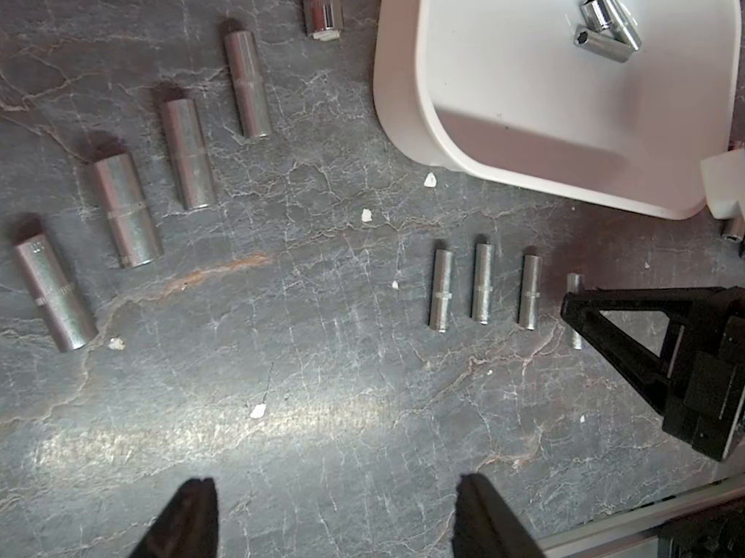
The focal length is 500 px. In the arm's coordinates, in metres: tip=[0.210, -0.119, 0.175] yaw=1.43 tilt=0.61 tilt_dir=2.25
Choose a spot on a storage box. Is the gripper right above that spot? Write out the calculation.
Storage box: at (414, 111)
Spot straight below the gripper: (188, 318)
Offset right in the picture ≈ 0.096 m
Offset up in the picture ≈ 0.094 m
Picture right, in the arm's axes = (cos(yaw), sin(yaw)) = (cos(1.43), sin(1.43)) = (0.140, 0.990)
Picture up, in the arm's axes = (-sin(yaw), cos(yaw)) = (-0.990, 0.140)
Move = offset right * picture right + offset up * picture up = 0.096 * (0.140, 0.990) + 0.094 * (-0.990, 0.140) = (-0.080, 0.108) m
New position = tip + move = (0.210, -0.119) + (-0.080, 0.108) = (0.130, -0.011) m
Length of the move = sqrt((-0.080)^2 + 0.108^2) = 0.134 m
Lined up (within 0.02 m)? 0.134 >= 0.02, so no
